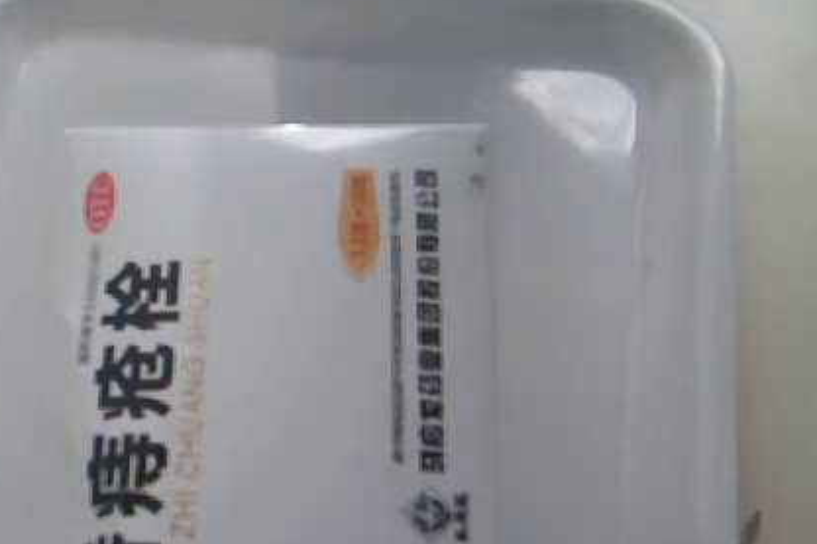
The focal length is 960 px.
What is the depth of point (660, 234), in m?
0.22
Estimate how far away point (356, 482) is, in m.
0.11
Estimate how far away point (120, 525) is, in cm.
10.9
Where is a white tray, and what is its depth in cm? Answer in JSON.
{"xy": [619, 248], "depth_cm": 21.9}
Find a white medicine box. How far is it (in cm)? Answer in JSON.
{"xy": [285, 486], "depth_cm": 11.0}
